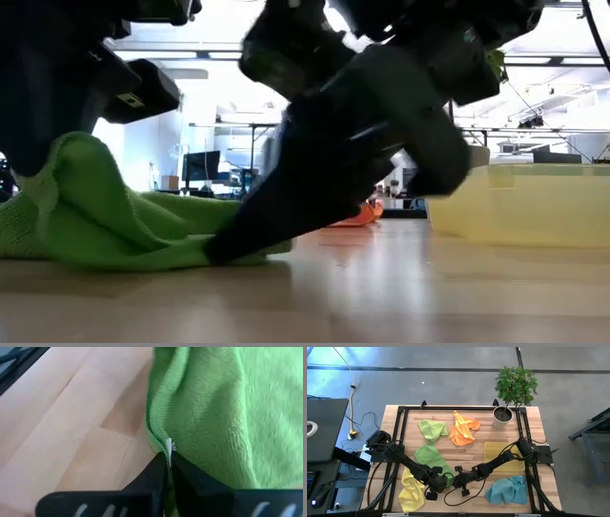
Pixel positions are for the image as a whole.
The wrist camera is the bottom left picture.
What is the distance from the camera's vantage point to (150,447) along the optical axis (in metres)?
0.102

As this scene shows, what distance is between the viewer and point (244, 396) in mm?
114

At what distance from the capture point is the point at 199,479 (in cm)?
6.7

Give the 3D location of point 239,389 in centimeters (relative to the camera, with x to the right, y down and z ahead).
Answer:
(6.1, -3.1, 11.0)

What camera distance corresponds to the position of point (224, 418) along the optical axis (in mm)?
102

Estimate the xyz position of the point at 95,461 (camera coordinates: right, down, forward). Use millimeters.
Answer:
(-38, 18, 97)

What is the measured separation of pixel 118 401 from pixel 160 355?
0.054m

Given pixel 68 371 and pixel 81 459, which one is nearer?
pixel 81 459

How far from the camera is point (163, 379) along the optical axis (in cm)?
11.7

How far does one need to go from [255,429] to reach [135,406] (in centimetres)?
9.2

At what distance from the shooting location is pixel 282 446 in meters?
0.107

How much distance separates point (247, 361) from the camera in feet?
0.428

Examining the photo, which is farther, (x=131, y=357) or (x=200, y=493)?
(x=131, y=357)

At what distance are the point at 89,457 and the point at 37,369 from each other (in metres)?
0.098

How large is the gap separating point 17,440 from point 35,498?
1.70 inches

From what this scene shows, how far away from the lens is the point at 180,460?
9.0 centimetres
